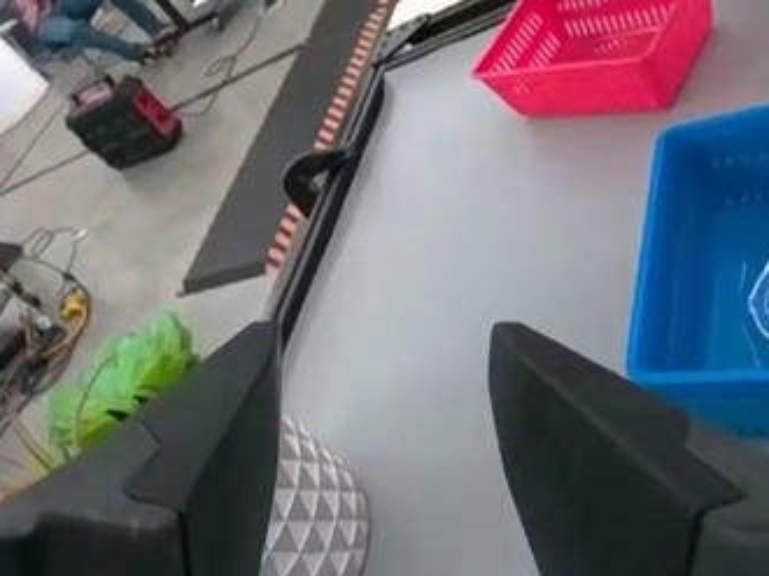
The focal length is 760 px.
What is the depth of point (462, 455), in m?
0.439
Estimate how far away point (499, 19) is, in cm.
72.7
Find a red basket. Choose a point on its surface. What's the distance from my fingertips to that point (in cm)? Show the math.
Where the fingertips would meet: at (388, 353), depth ~ 11.0 cm
Red basket: at (621, 3), depth ~ 58.3 cm
Forward = object depth - fingertip depth = 58.3 - 11.0 = 47.3 cm
Right of the fingertips ~ 22.4 cm
Down from the fingertips ~ -18.8 cm
Distance = sqrt(forward**2 + right**2 + down**2) = sqrt(47.3**2 + 22.4**2 + (-18.8)**2) = 55.6 cm
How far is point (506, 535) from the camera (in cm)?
39.1
